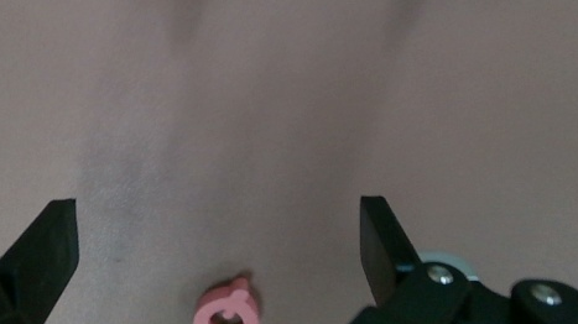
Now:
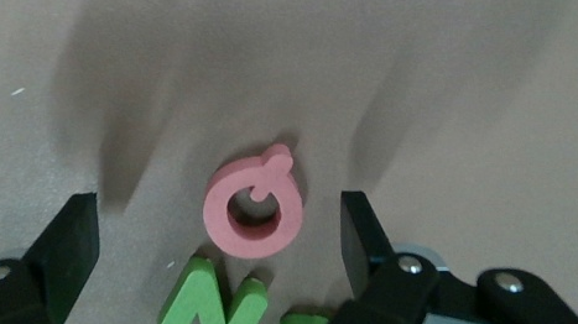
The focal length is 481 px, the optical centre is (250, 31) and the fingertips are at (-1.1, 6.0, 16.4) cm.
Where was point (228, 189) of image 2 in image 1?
[209, 311]
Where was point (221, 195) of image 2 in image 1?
[204, 315]
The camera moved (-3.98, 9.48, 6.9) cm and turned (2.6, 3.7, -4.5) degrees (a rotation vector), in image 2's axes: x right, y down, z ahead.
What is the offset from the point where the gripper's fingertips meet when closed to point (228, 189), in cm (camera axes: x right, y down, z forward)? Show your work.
Same point in image 1: (209, 311)
Lens distortion: small
With the camera's turn undone = (209, 311) rotated by (-2.6, -3.7, 4.5) degrees = (152, 338)
Disparity in y = 338 - 189 = 149 px
Pixels from centre = 338 - 31 = 307 px
Depth = (focal length * move down - pixels from centre * move ahead) / disparity = (481 * 9.48 - 307 * 6.9) / 149 = (4559.88 - 2118.3) / 149 = 2441.58 / 149 = 16.4 cm
Right of the camera = (x - centre x) * depth / focal length = (228 - 250) * 16.4 / 481 = -0.8 cm
Down from the camera = (y - centre y) * depth / focal length = (189 - 31) * 16.4 / 481 = 5.4 cm
Offset = (right, down, depth) - fingertips = (-0.8, 5.4, 16.4) - (-1.1, 6.0, 16.4) = (0.3, -0.6, 0.0) cm
Would the fingertips close on that exact spot? yes
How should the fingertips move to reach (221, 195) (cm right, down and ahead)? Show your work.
Same point in image 1: (204, 315)
Lens distortion: small
With the camera's turn undone = (204, 315) rotated by (-2.6, -3.7, 4.5) degrees = (147, 342)
Disparity in y = 342 - 195 = 147 px
Pixels from centre = 342 - 31 = 311 px
Depth = (focal length * move down - pixels from centre * move ahead) / disparity = (481 * 9.48 - 311 * 6.9) / 147 = (4559.88 - 2145.9) / 147 = 2413.98 / 147 = 16.4 cm
Right of the camera = (x - centre x) * depth / focal length = (221 - 250) * 16.4 / 481 = -1.0 cm
Down from the camera = (y - centre y) * depth / focal length = (195 - 31) * 16.4 / 481 = 5.6 cm
Offset = (right, down, depth) - fingertips = (-1.0, 5.6, 16.4) - (-1.1, 6.0, 16.4) = (0.1, -0.4, 0.0) cm
Would the fingertips close on that exact spot? yes
